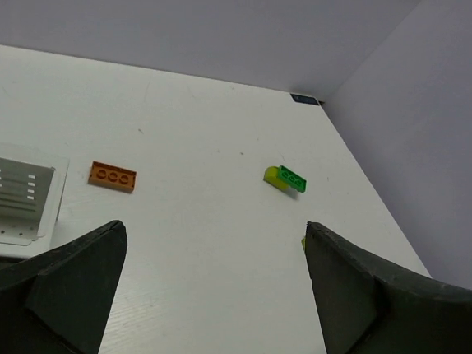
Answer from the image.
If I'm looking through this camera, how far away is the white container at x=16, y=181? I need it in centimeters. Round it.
31 cm.
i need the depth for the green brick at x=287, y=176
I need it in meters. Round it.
0.63 m.
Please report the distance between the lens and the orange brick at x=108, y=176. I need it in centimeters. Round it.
46 cm.
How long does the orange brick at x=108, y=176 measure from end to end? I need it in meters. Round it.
0.06 m.
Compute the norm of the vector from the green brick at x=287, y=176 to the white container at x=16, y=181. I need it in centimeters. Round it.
46 cm.
